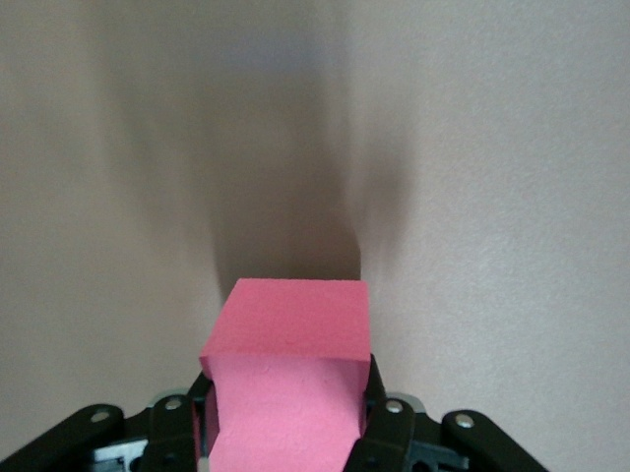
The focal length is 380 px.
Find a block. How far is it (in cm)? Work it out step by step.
Pixel: (285, 356)
Opposite edges: (207, 375), (367, 375)
Size in the image = 367 - 207 = 160 px
Actual size ≈ 5.3 cm
Depth = focal length · actual size / size in the image = 380 · 5.3 / 160 = 12.6 cm
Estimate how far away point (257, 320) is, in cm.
14.3
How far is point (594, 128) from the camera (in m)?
0.15
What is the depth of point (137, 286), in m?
0.21
